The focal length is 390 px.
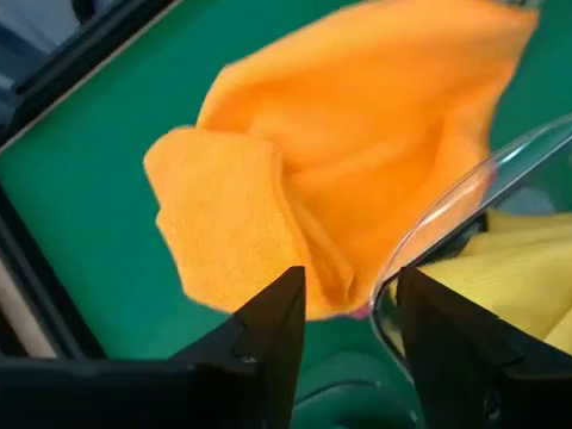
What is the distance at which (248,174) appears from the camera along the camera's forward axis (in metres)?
0.20

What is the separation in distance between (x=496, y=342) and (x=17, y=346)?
35.6 cm

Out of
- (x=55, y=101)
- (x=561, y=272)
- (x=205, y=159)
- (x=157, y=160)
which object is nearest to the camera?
(x=561, y=272)

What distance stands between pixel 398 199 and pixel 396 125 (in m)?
0.05

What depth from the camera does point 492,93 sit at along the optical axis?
0.809 ft

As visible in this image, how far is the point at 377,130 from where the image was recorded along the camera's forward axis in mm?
233

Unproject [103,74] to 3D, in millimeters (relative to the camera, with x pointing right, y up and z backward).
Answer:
(-151, 116, -327)

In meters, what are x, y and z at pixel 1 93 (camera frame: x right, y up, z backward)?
(-0.222, 0.095, -0.311)

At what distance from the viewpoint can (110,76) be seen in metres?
0.33

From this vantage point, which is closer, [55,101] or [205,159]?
[205,159]

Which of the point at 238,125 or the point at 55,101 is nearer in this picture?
the point at 238,125

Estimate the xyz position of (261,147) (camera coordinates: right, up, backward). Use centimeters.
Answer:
(-1.3, 3.5, -20.5)

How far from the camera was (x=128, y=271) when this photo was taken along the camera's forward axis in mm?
305

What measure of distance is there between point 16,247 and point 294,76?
0.26 m

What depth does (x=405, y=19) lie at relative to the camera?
0.663 ft

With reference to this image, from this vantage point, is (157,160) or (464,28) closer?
(464,28)

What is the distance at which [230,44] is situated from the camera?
30.7 cm

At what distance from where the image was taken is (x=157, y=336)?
0.29 meters

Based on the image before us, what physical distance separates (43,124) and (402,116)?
0.960ft

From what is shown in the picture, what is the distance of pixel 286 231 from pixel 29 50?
0.991 feet

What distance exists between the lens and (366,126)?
232 millimetres

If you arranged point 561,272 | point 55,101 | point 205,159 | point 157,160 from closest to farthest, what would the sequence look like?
1. point 561,272
2. point 205,159
3. point 157,160
4. point 55,101

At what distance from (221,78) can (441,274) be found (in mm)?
161
